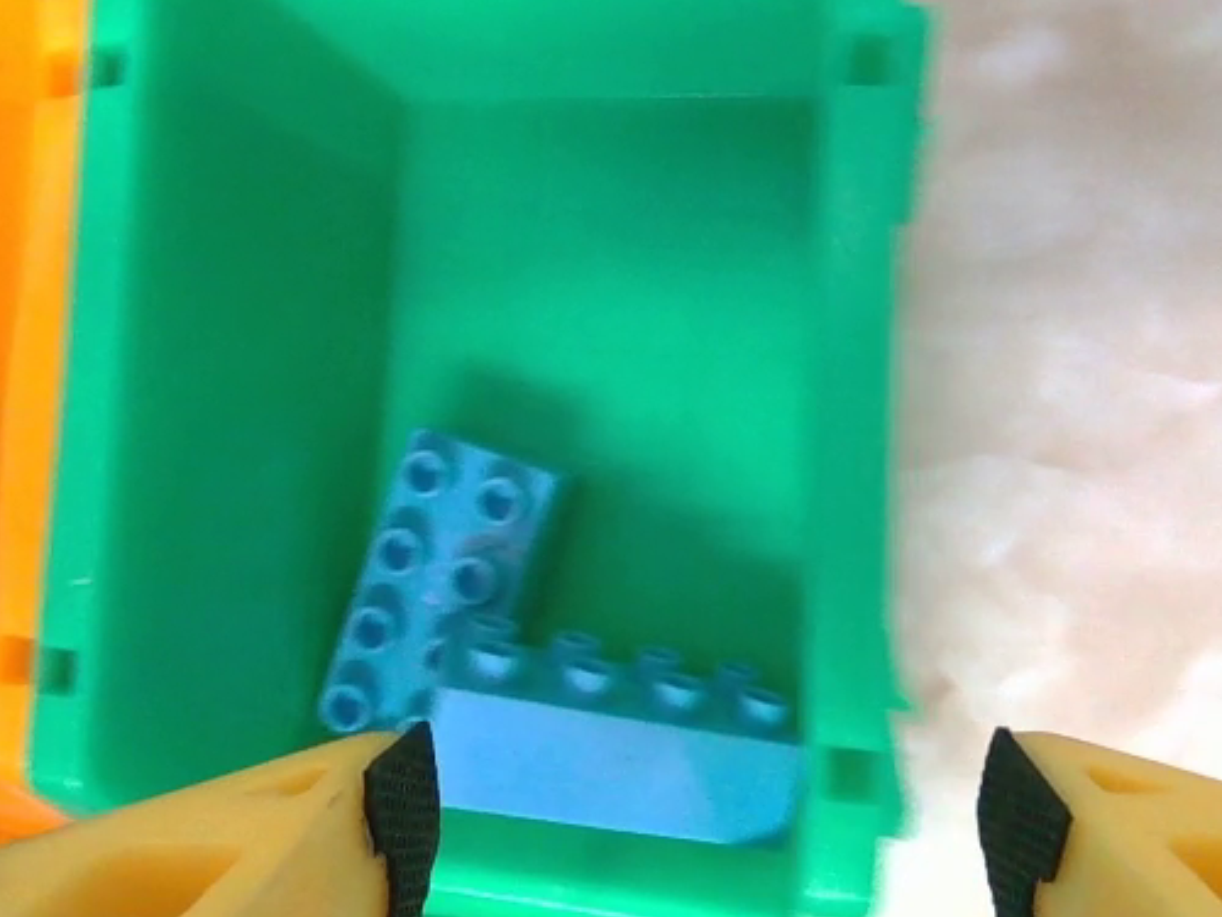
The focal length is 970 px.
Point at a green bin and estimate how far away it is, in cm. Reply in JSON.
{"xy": [499, 138], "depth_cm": 20.9}
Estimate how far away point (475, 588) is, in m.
0.18
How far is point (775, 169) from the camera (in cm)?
20.0
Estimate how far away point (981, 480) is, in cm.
19.2
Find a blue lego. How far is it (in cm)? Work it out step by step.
Location: (565, 737)
Endpoints: (605, 827), (628, 667)
Size in the image = sqrt((628 - 605)^2 + (827 - 667)^2) = 162 px
True size ≈ 2.7 cm
Distance = focal length * true size / size in the image = 970 * 2.7 / 162 = 16.2 cm
